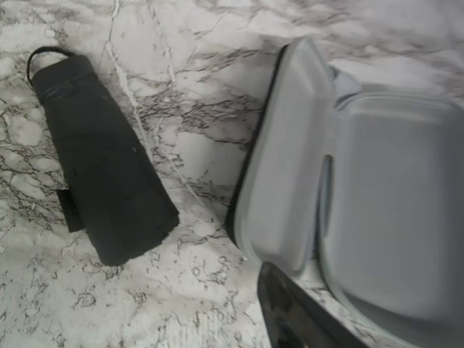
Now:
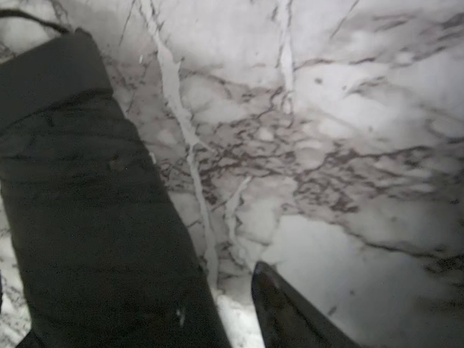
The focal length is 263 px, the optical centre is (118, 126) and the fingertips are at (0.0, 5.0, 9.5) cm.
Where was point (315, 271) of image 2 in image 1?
[196, 155]
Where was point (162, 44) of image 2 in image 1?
[118, 65]
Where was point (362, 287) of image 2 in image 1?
[216, 159]
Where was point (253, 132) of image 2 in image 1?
[161, 99]
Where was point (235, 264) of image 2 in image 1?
[160, 156]
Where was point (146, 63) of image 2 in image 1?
[111, 73]
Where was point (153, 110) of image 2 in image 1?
[116, 92]
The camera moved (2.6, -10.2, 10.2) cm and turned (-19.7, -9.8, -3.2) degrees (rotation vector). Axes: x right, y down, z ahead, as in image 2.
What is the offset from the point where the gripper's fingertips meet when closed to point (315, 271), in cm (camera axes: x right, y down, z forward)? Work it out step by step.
Same point in image 1: (196, 155)
Lens distortion: small
Corrected for the turn = (196, 155) rotated by (19.7, 9.8, 3.2) degrees = (251, 68)
Parallax in y = 68 - 271 = -203 px
Pixels from centre = 68 - 126 = -58 px
Depth = (focal length * move down - pixels from centre * move ahead) / parallax = (263 * (-10.2) - (-58) * 10.2) / (-203) = (-2682.6 - (-591.6)) / (-203) = -2091 / (-203) = 10.3 cm
Right of the camera: about 7.7 cm
Down from the camera: about 5.3 cm
Offset = (right, down, depth) - fingertips = (7.7, 5.3, 10.3) - (0.0, 5.0, 9.5) = (7.7, 0.3, 0.8) cm
Would closing now pinch that exact spot? no
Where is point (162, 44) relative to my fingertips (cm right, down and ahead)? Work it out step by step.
Same point in image 1: (118, 65)
Lens distortion: small
Corrected for the turn = (118, 65) rotated by (19.7, 9.8, 3.2) degrees = (174, -44)
Parallax in y = -44 - 44 = -88 px
Pixels from centre = -44 - 126 = -170 px
Depth = (focal length * move down - pixels from centre * move ahead) / parallax = (263 * (-10.2) - (-170) * 10.2) / (-88) = (-2682.6 - (-1734)) / (-88) = -948.6 / (-88) = 10.8 cm
Right of the camera: about 1.8 cm
Down from the camera: about -3.2 cm
Offset = (right, down, depth) - fingertips = (1.8, -3.2, 10.8) - (0.0, 5.0, 9.5) = (1.8, -8.2, 1.3) cm
Would closing now pinch that exact spot? no
